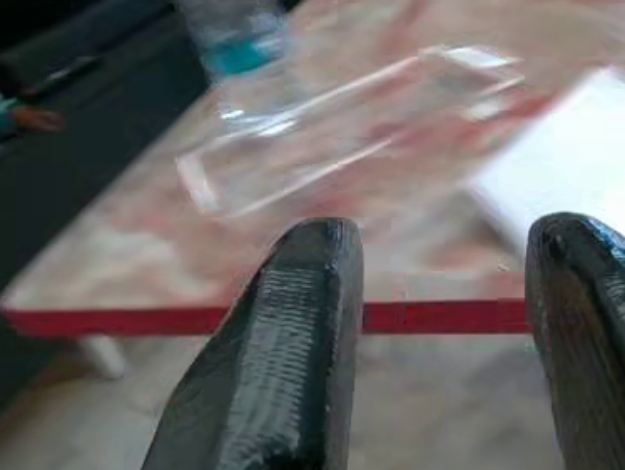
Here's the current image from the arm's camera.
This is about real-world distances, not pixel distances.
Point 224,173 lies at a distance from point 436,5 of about 0.262 meters.
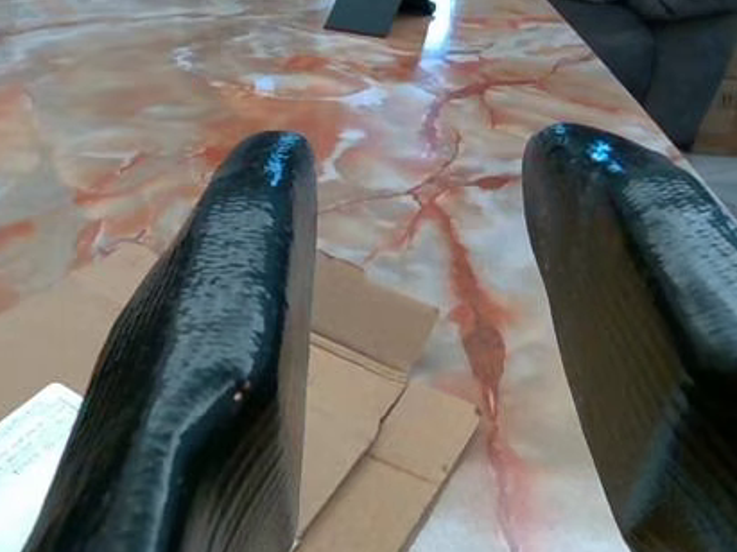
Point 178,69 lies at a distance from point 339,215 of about 0.267 meters.
